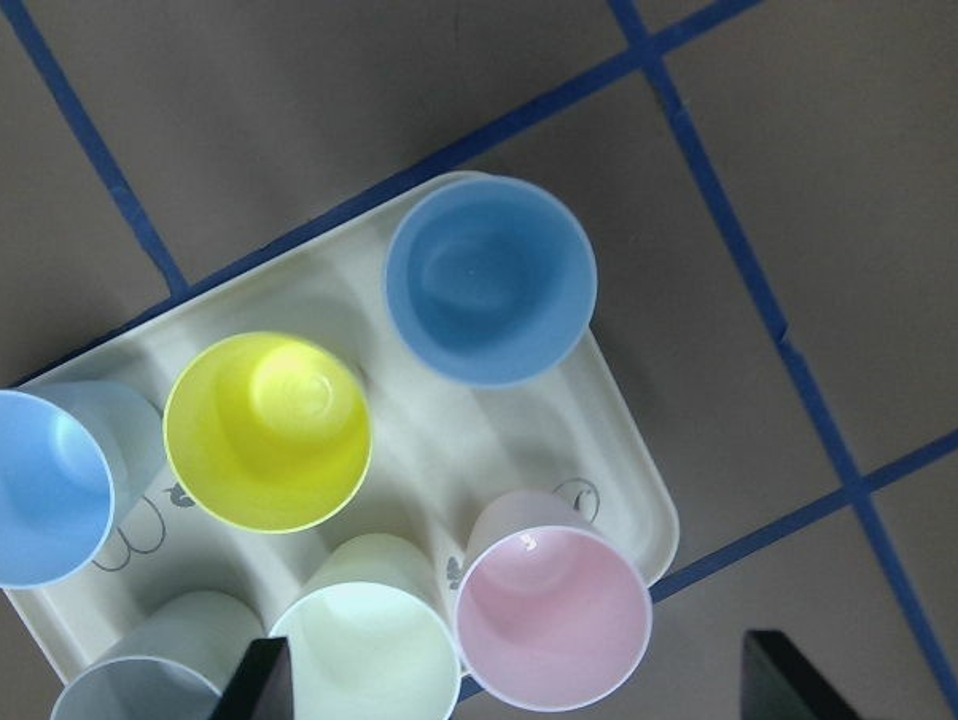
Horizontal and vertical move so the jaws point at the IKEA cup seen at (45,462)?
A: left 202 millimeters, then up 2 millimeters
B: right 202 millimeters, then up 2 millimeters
A: left 202 millimeters, then up 2 millimeters

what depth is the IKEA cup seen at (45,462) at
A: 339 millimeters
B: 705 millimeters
A: 339 millimeters

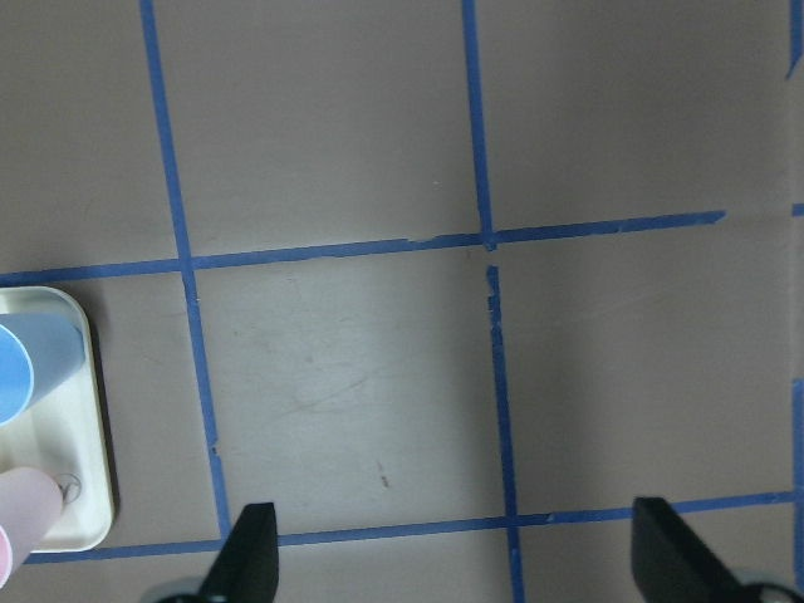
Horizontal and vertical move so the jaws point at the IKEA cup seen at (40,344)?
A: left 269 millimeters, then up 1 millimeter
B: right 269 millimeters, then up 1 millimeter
A: left 269 millimeters, then up 1 millimeter

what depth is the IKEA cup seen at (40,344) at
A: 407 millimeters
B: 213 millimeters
A: 407 millimeters

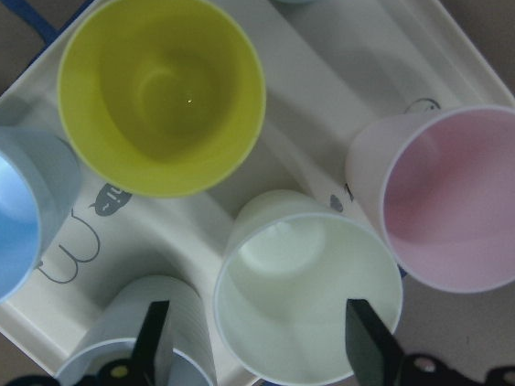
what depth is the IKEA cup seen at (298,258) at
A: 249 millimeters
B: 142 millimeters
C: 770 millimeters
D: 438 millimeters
A: 249 millimeters

